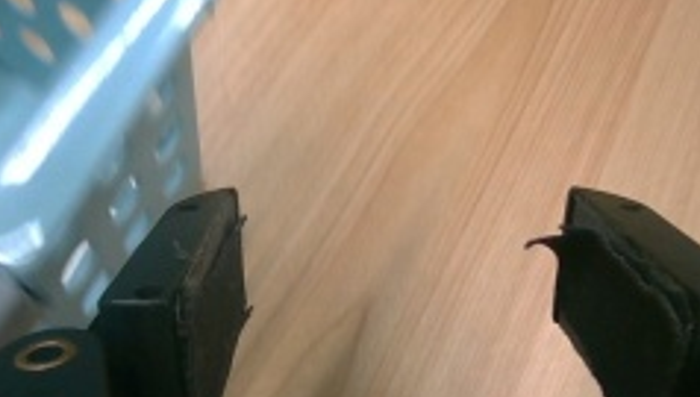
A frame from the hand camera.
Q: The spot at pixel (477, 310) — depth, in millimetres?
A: 159 mm.
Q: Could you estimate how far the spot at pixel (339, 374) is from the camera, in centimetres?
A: 14.7 cm.
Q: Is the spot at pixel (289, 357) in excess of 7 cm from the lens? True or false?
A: True.
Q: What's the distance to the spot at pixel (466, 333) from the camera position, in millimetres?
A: 155 mm.
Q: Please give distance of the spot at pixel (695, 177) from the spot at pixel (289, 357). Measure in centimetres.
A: 12.8 cm.
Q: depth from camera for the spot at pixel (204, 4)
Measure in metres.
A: 0.087 m.
